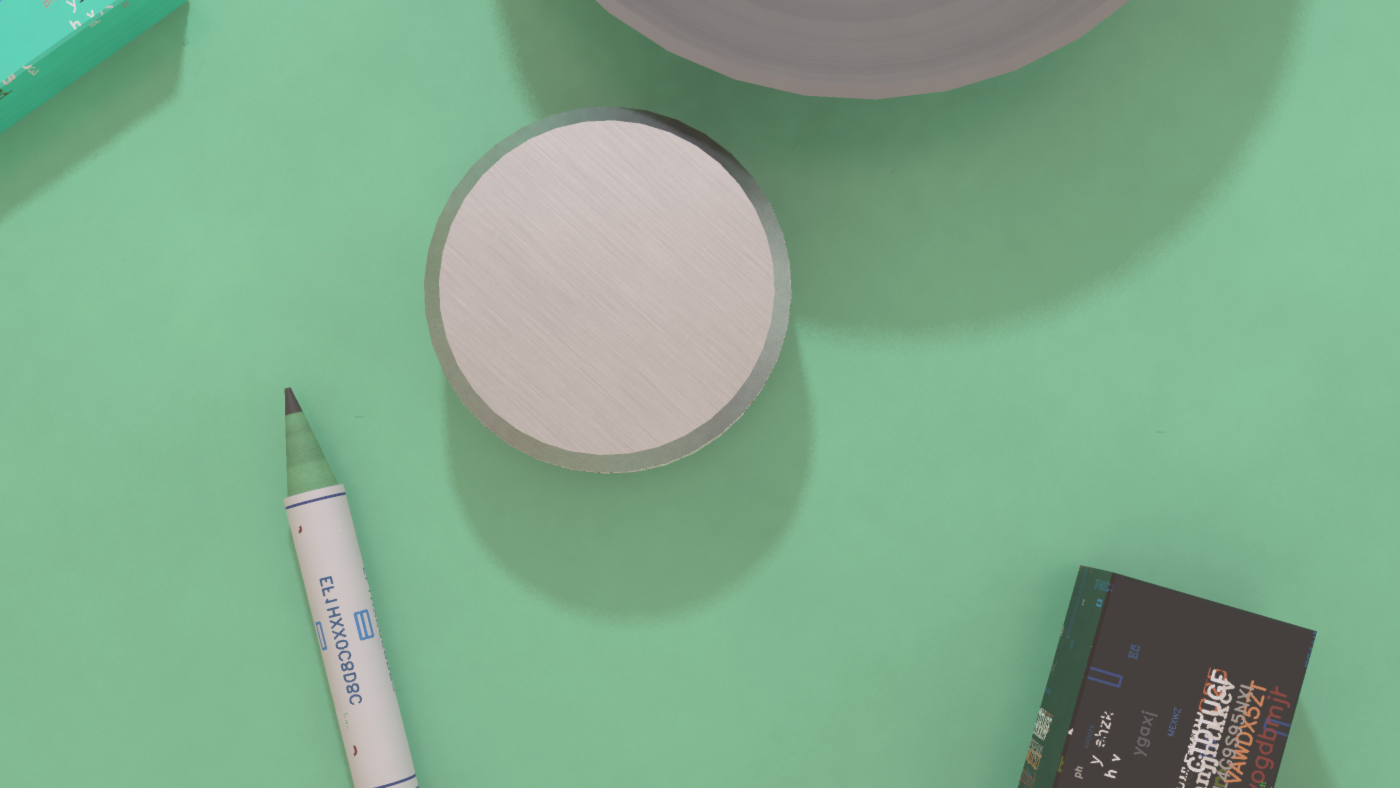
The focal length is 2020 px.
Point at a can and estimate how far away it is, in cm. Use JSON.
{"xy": [607, 289], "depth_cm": 46.3}
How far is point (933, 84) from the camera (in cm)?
45.0
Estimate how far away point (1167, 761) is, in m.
0.453
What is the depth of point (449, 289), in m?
0.463
